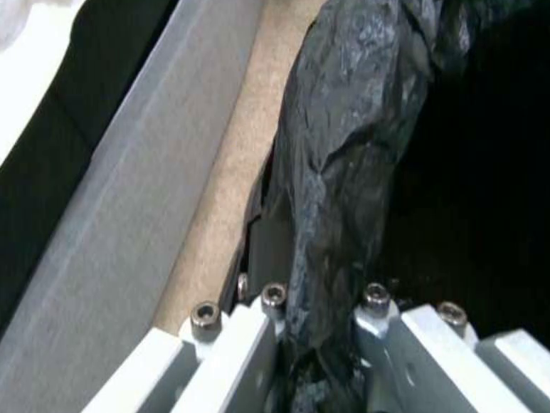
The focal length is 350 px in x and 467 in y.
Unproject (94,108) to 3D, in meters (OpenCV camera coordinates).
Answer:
(-0.227, -0.092, 0.436)

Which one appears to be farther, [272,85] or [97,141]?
[272,85]

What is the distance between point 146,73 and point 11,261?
266 millimetres

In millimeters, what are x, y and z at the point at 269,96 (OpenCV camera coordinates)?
(-11, -170, 724)

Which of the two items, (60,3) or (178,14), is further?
(178,14)

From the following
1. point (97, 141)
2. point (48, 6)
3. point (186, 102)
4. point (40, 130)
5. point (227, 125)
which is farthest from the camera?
point (227, 125)

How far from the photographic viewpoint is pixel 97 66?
0.437 meters

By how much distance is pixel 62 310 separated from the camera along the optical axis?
0.377m

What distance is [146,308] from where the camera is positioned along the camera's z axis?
50.2cm

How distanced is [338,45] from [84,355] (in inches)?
16.66

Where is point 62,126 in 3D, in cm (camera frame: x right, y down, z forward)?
(-24.3, -6.9, 39.3)

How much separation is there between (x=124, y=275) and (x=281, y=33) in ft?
1.838

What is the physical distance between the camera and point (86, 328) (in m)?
0.407

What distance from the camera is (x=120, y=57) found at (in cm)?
47.3

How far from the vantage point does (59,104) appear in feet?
1.274

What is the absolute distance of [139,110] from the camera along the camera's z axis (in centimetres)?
48.5

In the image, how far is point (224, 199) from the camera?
2.020ft

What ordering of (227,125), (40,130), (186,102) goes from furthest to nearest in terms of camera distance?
(227,125), (186,102), (40,130)

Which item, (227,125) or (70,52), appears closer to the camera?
(70,52)

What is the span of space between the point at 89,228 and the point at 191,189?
20.7 centimetres

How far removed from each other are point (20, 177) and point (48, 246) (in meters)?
0.063

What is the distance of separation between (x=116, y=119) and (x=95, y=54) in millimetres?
66

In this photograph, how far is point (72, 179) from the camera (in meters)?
0.407
